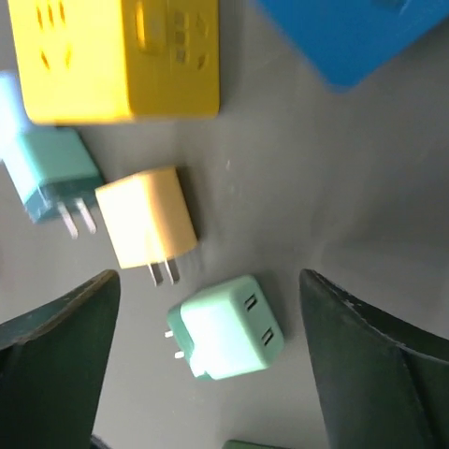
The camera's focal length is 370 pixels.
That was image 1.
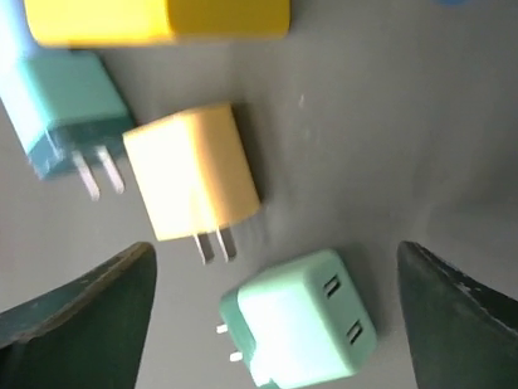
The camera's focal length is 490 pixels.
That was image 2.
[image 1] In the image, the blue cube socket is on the left.
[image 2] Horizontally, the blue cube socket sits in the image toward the left.
